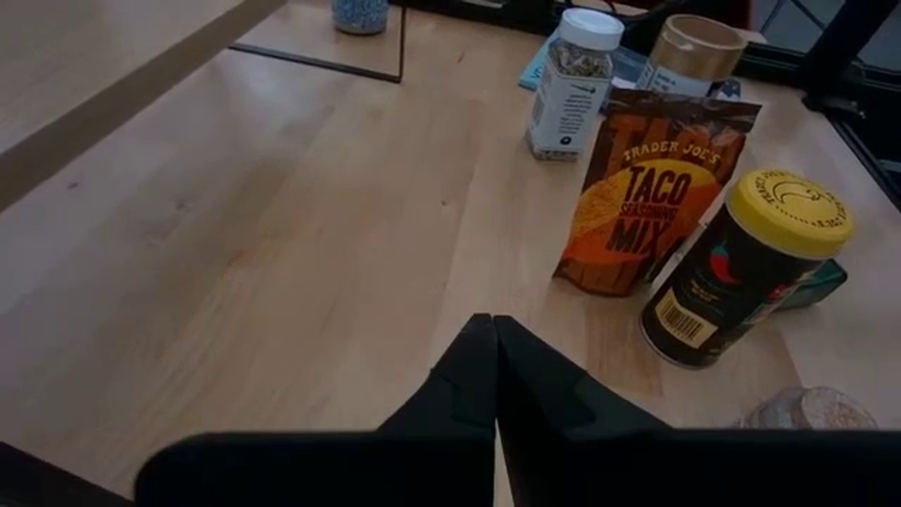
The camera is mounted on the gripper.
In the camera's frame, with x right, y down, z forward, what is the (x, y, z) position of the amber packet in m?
0.110, -0.025, 0.249
